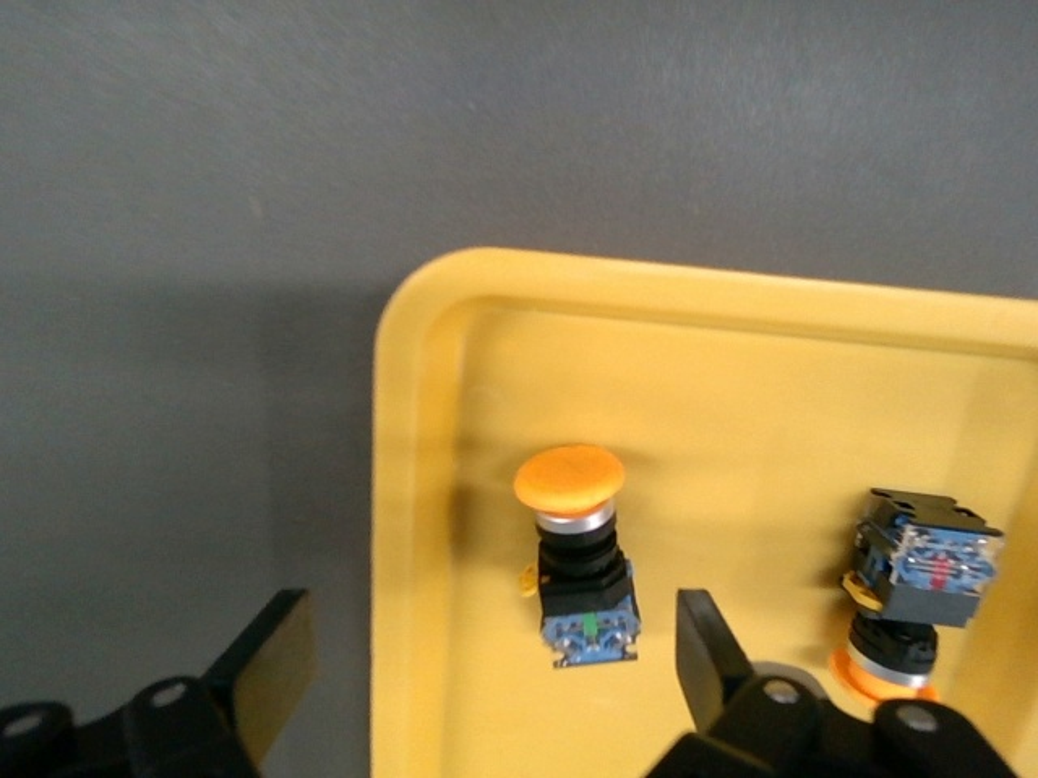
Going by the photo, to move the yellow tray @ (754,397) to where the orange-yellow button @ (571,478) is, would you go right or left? Left
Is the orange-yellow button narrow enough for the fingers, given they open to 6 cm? Yep
